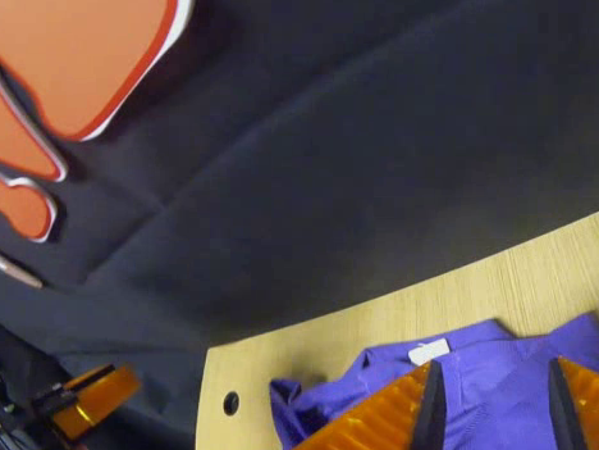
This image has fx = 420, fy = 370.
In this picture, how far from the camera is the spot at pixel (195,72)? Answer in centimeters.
20.1 cm.
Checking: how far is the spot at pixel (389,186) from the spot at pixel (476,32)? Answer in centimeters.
14.3 cm.
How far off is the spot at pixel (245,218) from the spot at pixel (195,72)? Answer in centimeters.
15.3 cm.
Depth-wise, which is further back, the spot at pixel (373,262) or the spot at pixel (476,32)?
The spot at pixel (373,262).
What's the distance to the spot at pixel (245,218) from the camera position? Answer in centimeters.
33.0 cm.
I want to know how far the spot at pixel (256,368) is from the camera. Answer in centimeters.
64.8 cm.
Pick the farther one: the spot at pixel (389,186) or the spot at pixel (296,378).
The spot at pixel (296,378).
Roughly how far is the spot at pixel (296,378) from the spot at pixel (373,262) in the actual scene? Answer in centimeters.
27.0 cm.
